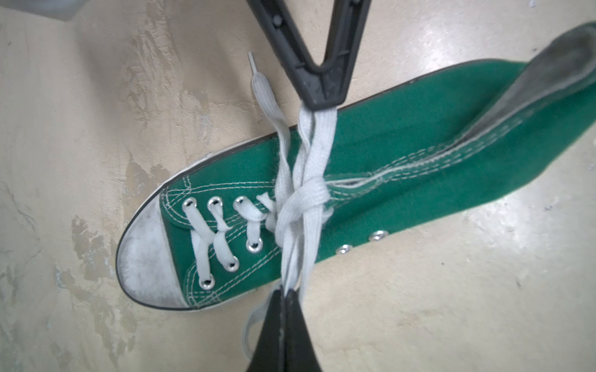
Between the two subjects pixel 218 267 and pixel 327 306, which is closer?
pixel 218 267

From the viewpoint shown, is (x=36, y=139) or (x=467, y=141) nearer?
(x=467, y=141)

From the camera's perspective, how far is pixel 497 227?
128mm

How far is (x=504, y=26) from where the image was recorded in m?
0.123

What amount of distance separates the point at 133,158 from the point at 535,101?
9.74 inches

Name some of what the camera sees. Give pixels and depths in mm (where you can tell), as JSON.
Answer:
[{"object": "whitish flat laces", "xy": [317, 134]}, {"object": "knot", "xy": [310, 193], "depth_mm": 90}]

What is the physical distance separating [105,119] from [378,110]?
0.753ft

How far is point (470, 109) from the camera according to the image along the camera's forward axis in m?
0.095

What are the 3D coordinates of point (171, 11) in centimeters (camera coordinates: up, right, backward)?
(13.4, -10.4, -16.5)

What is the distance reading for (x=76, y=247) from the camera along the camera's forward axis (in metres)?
0.195

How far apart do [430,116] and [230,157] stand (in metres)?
0.108

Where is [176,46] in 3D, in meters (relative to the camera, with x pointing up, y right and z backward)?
(0.107, -0.100, -0.165)

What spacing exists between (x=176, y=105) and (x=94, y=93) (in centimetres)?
9.4

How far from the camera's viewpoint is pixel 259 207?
0.115m

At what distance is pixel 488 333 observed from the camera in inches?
5.18

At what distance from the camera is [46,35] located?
0.194 meters

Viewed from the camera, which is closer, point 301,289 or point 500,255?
point 301,289

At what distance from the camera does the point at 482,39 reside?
0.125m
